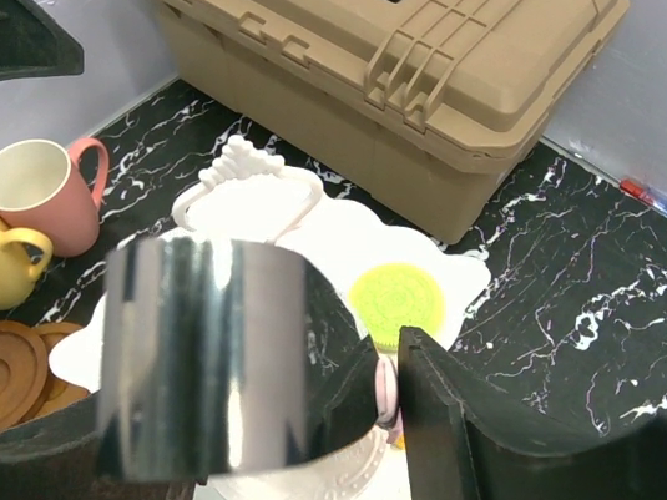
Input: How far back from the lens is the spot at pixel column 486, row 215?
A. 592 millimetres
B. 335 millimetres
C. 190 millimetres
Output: A
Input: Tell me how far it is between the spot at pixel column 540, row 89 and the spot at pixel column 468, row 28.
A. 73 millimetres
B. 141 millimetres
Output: A
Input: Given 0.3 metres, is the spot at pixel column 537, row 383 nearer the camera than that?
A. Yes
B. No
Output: B
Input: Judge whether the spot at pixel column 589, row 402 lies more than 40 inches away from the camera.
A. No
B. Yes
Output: A
